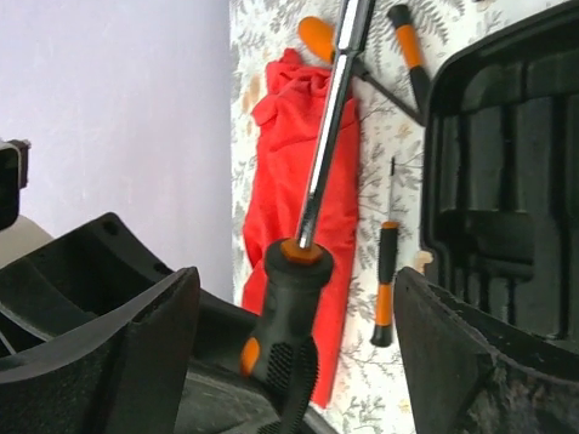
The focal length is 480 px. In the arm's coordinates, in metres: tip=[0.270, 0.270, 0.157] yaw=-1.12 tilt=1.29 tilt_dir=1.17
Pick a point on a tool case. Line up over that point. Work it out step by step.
Tool case: pixel (540, 324)
Spot straight below the gripper: (569, 255)
Offset right in the picture ≈ -0.013 m
Offset up in the picture ≈ -0.033 m
Picture right, in the arm's axes = (cos(yaw), sin(yaw)) = (cos(-1.12), sin(-1.12)) = (0.436, -0.900)
Picture up, in the arm's axes = (-sin(yaw), cos(yaw)) = (0.900, 0.436)
Move = offset right × picture right + offset up × picture up = -0.013 × (0.436, -0.900) + (-0.033) × (0.900, 0.436) = (-0.035, -0.003) m
New position = tip + move = (0.270, 0.270) + (-0.035, -0.003) = (0.235, 0.267) m
Length of the move = √((-0.035)² + (-0.003)²) = 0.035 m
Lined up already (within 0.02 m)? 0.035 ≥ 0.02, so no
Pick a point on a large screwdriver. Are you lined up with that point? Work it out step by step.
Large screwdriver: pixel (278, 357)
Spot straight below the gripper: (569, 255)
Offset right in the picture ≈ -0.020 m
Offset up in the picture ≈ -0.032 m
Picture right, in the arm's axes = (cos(yaw), sin(yaw)) = (cos(-1.12), sin(-1.12)) = (0.436, -0.900)
Picture up, in the arm's axes = (-sin(yaw), cos(yaw)) = (0.900, 0.436)
Move = offset right × picture right + offset up × picture up = -0.020 × (0.436, -0.900) + (-0.032) × (0.900, 0.436) = (-0.038, 0.004) m
New position = tip + move = (0.270, 0.270) + (-0.038, 0.004) = (0.232, 0.274) m
Length of the move = √((-0.038)² + 0.004²) = 0.038 m
Lined up (within 0.02 m)? 0.038 ≥ 0.02, so no
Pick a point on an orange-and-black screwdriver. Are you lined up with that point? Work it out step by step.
Orange-and-black screwdriver: pixel (399, 15)
Spot straight below the gripper: (569, 255)
Offset right in the picture ≈ -0.139 m
Offset up in the picture ≈ 0.145 m
Picture right, in the arm's axes = (cos(yaw), sin(yaw)) = (cos(-1.12), sin(-1.12)) = (0.436, -0.900)
Picture up, in the arm's axes = (-sin(yaw), cos(yaw)) = (0.900, 0.436)
Move = offset right × picture right + offset up × picture up = -0.139 × (0.436, -0.900) + 0.145 × (0.900, 0.436) = (0.070, 0.188) m
New position = tip + move = (0.270, 0.270) + (0.070, 0.188) = (0.340, 0.458) m
Length of the move = √(0.070² + 0.188²) = 0.201 m
Lined up (within 0.02 m)? 0.201 ≥ 0.02, so no
